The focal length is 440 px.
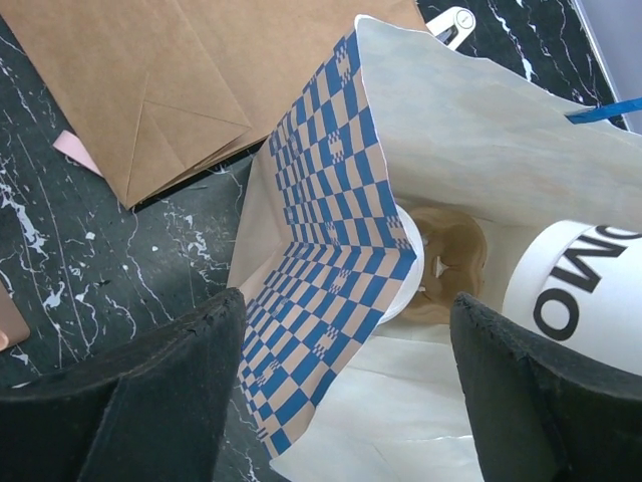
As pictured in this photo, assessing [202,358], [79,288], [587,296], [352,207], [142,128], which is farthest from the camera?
[79,288]

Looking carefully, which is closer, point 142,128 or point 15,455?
point 15,455

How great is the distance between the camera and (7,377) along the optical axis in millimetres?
339

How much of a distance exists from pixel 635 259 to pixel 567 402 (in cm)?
10.6

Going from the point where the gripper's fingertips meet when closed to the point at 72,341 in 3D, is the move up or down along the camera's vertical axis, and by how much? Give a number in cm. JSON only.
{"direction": "down", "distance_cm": 6.0}

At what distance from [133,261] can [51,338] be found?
3.26 inches

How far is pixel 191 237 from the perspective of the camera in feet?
1.247

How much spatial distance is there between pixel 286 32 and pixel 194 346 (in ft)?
1.086

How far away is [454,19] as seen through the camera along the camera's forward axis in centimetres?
43.7

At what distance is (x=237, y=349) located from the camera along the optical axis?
138 mm

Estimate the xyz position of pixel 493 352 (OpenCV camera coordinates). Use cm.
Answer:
(4.0, 2.6, 9.8)

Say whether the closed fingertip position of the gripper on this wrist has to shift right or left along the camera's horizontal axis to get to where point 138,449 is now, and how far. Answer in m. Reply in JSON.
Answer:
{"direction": "left", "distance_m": 0.040}

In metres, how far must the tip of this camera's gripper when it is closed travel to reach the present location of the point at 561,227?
0.094

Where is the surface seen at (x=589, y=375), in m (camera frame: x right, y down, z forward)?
(0.046, 0.023, 0.071)

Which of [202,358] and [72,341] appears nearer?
[202,358]

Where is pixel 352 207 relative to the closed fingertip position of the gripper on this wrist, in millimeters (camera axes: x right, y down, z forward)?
(4, -33, 24)

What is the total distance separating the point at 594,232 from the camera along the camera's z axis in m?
0.160

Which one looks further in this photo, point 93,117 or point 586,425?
point 93,117

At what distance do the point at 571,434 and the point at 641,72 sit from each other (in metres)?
0.645

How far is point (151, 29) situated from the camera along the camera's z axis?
0.322m

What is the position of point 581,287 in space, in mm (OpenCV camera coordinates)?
(93, 17, 147)

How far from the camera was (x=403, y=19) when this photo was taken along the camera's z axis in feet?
1.261

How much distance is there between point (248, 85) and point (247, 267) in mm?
148

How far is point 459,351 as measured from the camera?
0.128 m

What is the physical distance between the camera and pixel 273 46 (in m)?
0.363

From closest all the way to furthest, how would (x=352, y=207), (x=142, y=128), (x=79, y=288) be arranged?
(x=352, y=207) → (x=142, y=128) → (x=79, y=288)

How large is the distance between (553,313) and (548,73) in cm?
45.4
